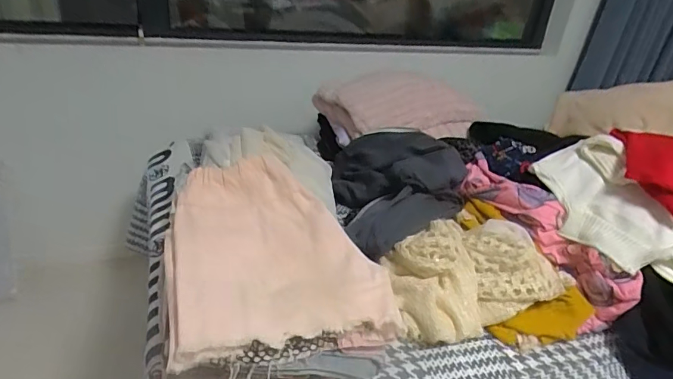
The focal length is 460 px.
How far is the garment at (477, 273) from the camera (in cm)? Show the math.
Endpoints: (406, 333), (549, 261)
Real size: about 26.0 cm
Size in pixels = sqrt((549 - 406)^2 + (333 - 261)^2) = 160 px
Depth = focal length * real size / size in pixels = 460 * 26.0 / 160 = 74.8 cm
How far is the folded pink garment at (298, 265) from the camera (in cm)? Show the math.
Endpoints: (166, 281), (391, 281)
Real size: about 30.5 cm
Size in pixels = 391 - 166 = 225 px
Depth = focal length * real size / size in pixels = 460 * 30.5 / 225 = 62.4 cm
